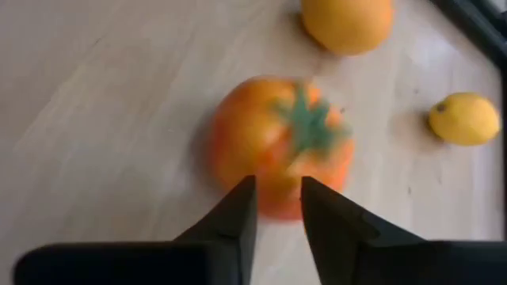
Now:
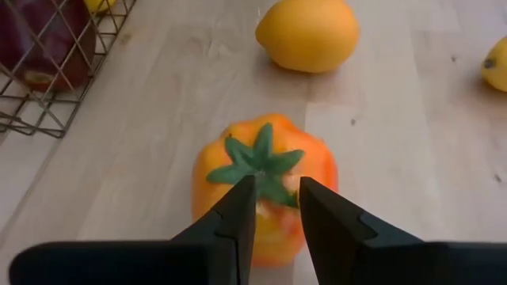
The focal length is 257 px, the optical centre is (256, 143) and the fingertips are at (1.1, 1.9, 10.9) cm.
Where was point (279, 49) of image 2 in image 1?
[322, 17]
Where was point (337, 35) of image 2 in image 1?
[373, 31]
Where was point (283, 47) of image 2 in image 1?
[328, 18]
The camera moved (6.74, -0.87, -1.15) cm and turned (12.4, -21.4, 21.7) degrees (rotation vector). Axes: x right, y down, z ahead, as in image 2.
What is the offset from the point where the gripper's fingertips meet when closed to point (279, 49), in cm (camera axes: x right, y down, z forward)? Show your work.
Same point in image 1: (322, 17)
Lens distortion: small
Corrected for the turn = (322, 17) rotated by (-12.4, 21.4, -21.7) degrees = (378, 33)
Parallax in x = 378 - 279 = 99 px
Pixels from centre = 378 - 256 = 122 px
Depth = (focal length * move right - pixels from centre * move ahead) / parallax = (257 * 6.74 - 122 * (-1.15)) / 99 = (1732.18 - (-140.3)) / 99 = 1872.48 / 99 = 18.9 cm
Right of the camera = (x - centre x) * depth / focal length = (279 - 256) * 18.9 / 257 = 1.7 cm
Down from the camera = (y - centre y) * depth / focal length = (49 - 143) * 18.9 / 257 = -6.9 cm
Offset = (right, down, depth) - fingertips = (1.7, -6.9, 18.9) - (1.1, 1.9, 10.9) = (0.6, -8.8, 8.0) cm
Between the fingers? no
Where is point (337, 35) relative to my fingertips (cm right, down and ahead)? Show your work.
Same point in image 1: (373, 31)
Lens distortion: small
Corrected for the turn = (373, 31) rotated by (-12.4, 21.4, -21.7) degrees = (444, 15)
Parallax in x = 444 - 337 = 107 px
Pixels from centre = 444 - 256 = 188 px
Depth = (focal length * move right - pixels from centre * move ahead) / parallax = (257 * 6.74 - 188 * (-1.15)) / 107 = (1732.18 - (-216.2)) / 107 = 1948.38 / 107 = 18.2 cm
Right of the camera: about 5.8 cm
Down from the camera: about -7.8 cm
Offset = (right, down, depth) - fingertips = (5.8, -7.8, 18.2) - (1.1, 1.9, 10.9) = (4.7, -9.7, 7.3) cm
Between the fingers? no
